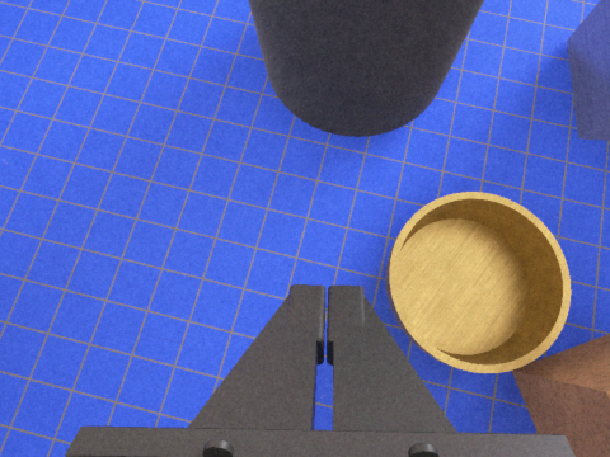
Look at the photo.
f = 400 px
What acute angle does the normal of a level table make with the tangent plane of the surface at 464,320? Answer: 90 deg
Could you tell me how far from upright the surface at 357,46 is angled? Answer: 0 deg
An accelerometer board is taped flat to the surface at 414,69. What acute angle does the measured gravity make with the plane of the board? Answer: 1 deg
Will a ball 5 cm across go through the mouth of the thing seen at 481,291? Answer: yep
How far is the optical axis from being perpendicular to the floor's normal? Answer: 76 deg
